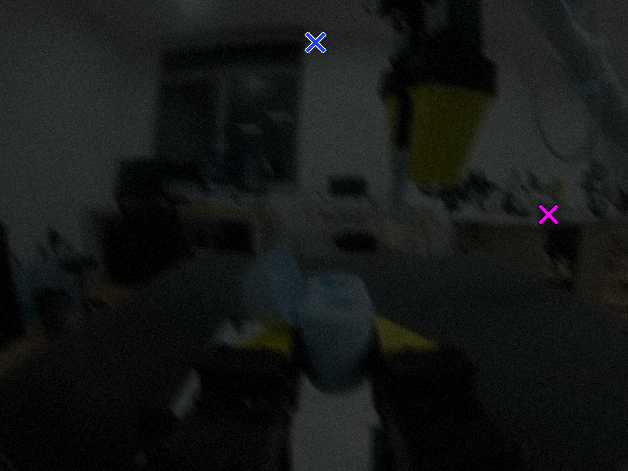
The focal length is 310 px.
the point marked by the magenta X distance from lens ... 130 centimeters.
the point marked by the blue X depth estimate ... 248 centimeters.
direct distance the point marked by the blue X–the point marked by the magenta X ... 245 centimeters.
